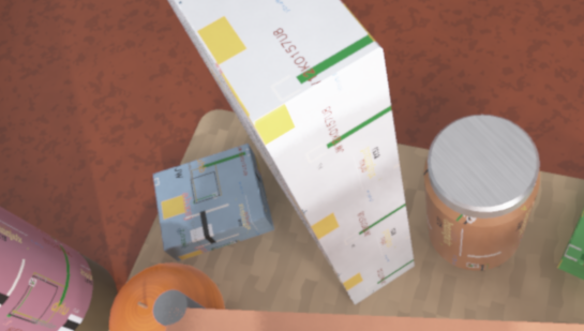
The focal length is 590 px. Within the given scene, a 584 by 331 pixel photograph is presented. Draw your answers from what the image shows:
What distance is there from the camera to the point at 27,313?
41.0 cm

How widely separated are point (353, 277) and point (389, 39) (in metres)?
0.262

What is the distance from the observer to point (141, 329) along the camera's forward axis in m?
0.410

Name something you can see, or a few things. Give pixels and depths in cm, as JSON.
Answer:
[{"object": "jar", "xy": [480, 190], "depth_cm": 35.0}, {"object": "box", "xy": [211, 202], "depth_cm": 49.4}]

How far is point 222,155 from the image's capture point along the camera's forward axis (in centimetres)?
51.2

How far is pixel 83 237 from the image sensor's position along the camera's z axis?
0.542 metres

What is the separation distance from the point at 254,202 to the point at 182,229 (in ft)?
0.203

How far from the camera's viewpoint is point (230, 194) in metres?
0.493

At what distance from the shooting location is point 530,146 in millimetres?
355

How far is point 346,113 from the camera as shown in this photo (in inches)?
9.55

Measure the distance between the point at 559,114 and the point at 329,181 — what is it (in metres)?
0.302

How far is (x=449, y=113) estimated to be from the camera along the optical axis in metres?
0.514

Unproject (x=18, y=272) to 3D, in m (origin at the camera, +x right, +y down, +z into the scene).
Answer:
(-0.172, 0.068, 0.393)

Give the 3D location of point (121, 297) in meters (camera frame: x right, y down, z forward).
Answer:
(-0.119, 0.093, 0.429)
